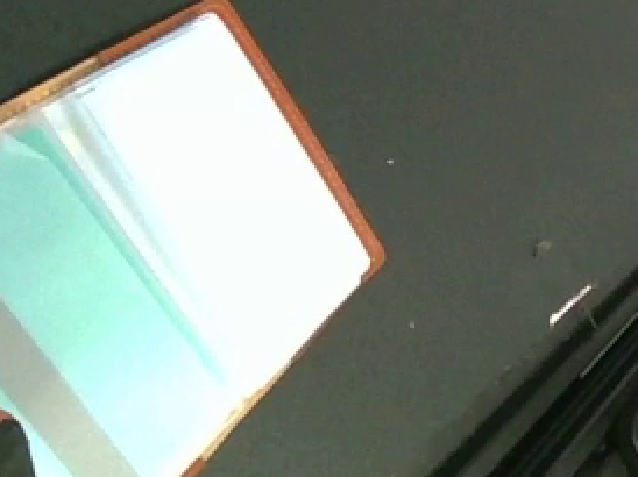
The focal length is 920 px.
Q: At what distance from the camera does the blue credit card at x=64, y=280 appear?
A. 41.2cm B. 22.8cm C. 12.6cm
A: B.
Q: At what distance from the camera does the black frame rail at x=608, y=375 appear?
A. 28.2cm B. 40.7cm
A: B.
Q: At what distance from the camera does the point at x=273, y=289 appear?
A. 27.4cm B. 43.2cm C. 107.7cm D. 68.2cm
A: A.
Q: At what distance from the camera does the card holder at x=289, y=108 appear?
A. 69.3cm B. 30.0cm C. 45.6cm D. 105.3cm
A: B.
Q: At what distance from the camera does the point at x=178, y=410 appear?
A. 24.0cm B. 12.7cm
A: A.
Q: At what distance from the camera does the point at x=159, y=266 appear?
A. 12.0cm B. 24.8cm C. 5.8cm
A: B.
